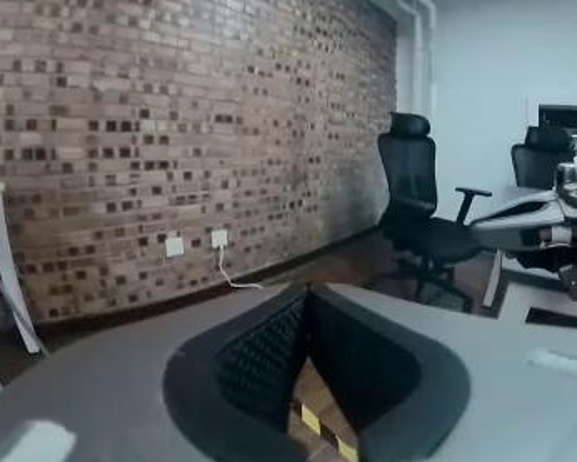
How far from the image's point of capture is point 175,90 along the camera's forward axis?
3.350ft

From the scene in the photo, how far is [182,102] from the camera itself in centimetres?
106.2

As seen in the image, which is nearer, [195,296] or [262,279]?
[195,296]

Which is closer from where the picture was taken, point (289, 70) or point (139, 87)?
point (139, 87)

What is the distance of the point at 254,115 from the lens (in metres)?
1.332

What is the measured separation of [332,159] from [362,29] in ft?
4.079

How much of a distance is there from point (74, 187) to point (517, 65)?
309.6 cm

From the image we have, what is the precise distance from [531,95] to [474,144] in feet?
2.152

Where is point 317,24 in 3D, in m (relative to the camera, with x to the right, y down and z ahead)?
(0.195, -1.447, 1.370)

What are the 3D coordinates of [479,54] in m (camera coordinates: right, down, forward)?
(1.713, -1.457, 1.483)

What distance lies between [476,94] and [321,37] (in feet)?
4.881

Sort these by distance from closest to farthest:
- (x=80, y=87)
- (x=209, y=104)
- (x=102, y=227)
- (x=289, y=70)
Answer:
(x=80, y=87)
(x=102, y=227)
(x=209, y=104)
(x=289, y=70)

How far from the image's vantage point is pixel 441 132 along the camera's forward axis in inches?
77.93

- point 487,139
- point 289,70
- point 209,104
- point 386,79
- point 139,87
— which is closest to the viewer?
point 139,87

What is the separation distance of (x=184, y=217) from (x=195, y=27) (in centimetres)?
98.3

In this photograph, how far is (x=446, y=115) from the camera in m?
1.897

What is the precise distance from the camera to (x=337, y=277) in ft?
5.926

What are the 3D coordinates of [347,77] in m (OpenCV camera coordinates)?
(0.478, -1.217, 1.719)

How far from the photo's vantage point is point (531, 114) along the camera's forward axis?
1.380m

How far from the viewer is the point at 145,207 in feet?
3.710

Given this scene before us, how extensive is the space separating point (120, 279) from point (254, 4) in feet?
5.465

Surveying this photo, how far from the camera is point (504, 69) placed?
1389 millimetres

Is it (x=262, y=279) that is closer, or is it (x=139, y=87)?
(x=139, y=87)
